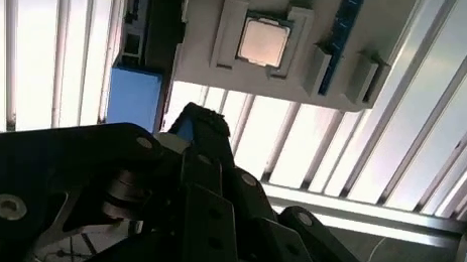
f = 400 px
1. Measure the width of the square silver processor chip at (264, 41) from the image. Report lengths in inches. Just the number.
1.3
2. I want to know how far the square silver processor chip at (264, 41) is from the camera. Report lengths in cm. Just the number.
29.5
